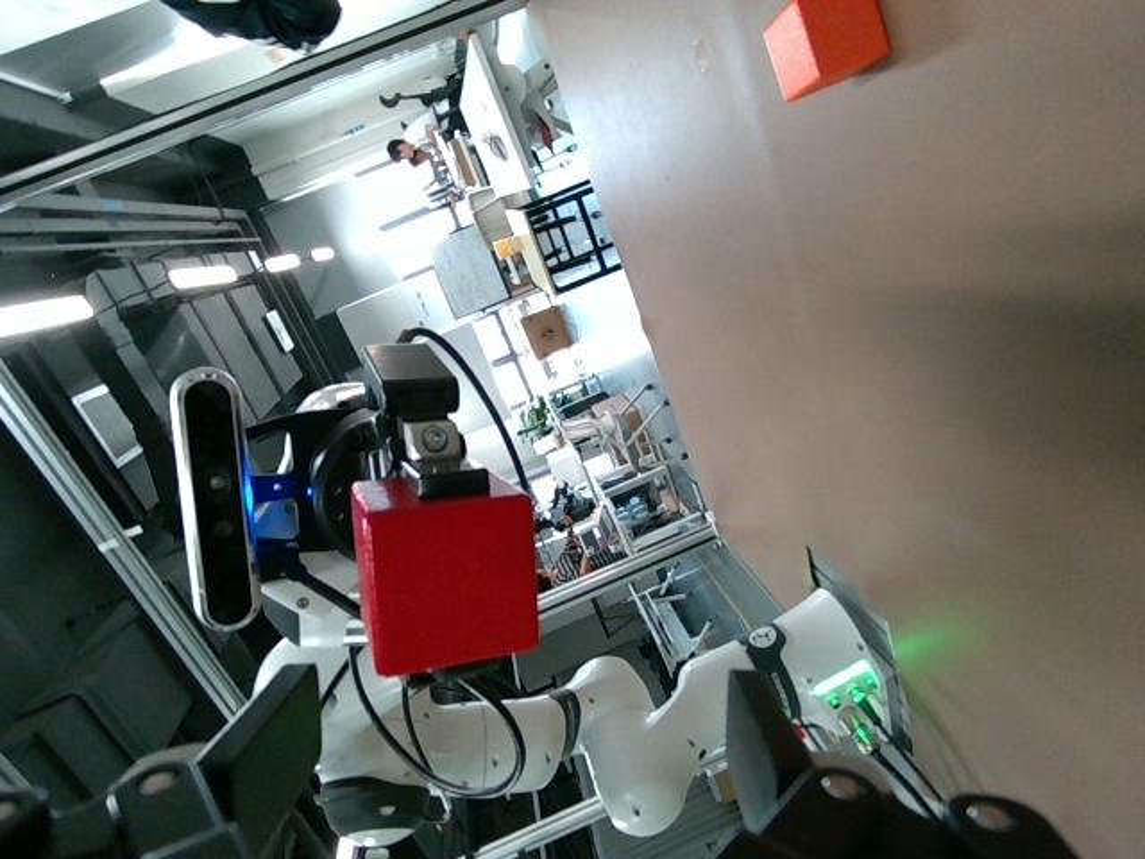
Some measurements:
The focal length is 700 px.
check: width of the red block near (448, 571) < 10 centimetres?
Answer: Yes.
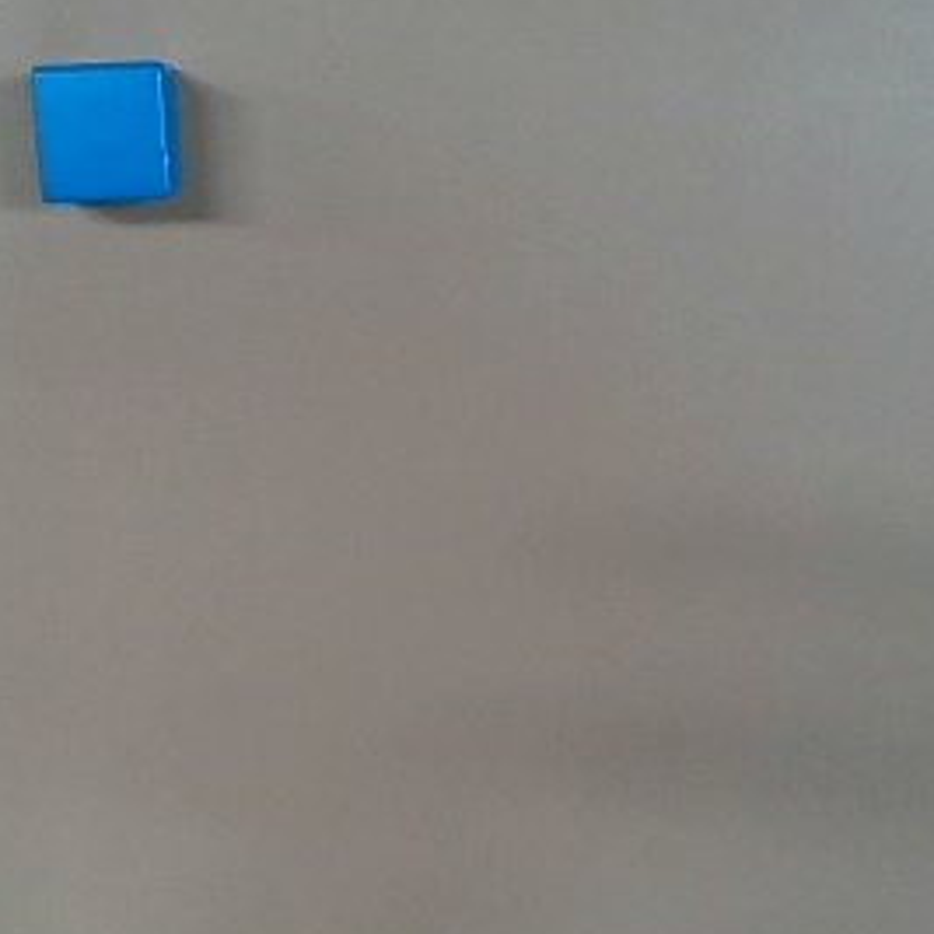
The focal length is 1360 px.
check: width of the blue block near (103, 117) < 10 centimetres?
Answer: Yes.
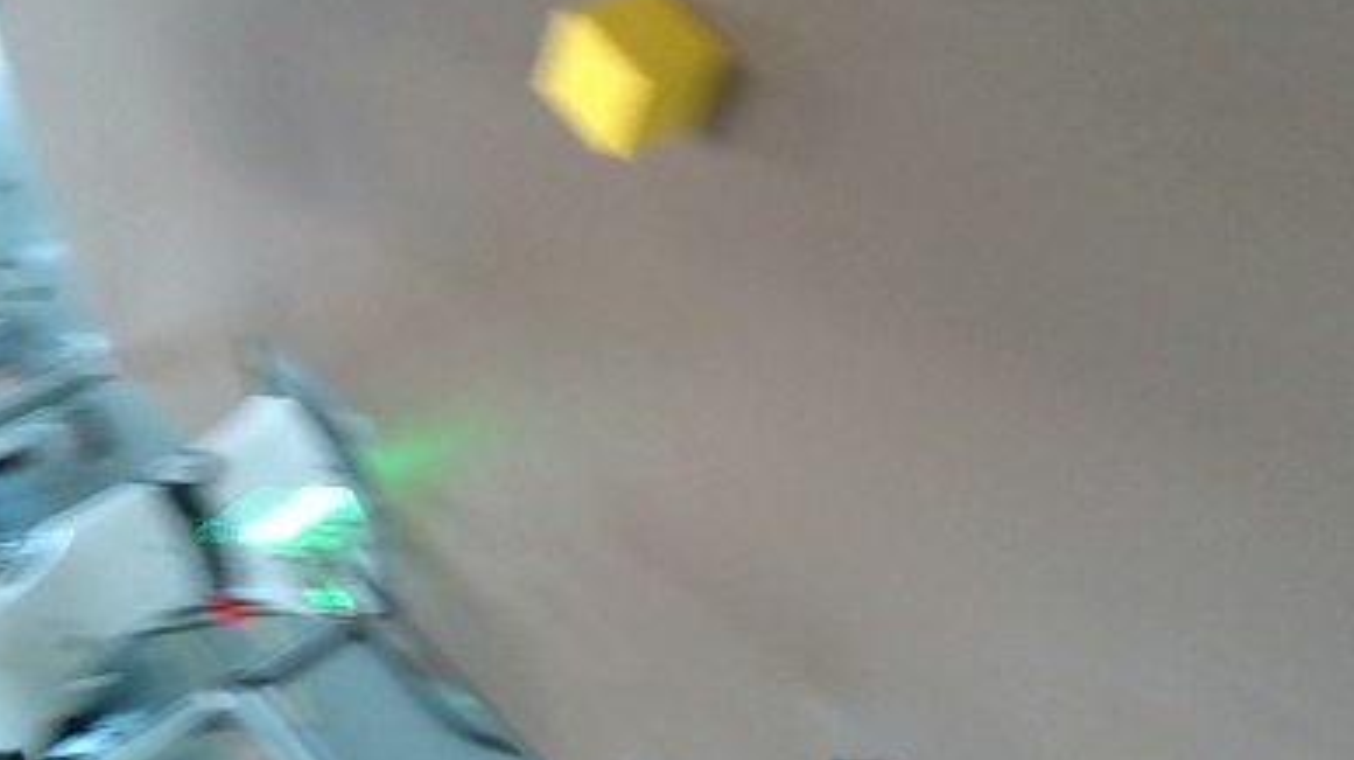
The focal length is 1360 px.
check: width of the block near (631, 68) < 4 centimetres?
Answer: No.
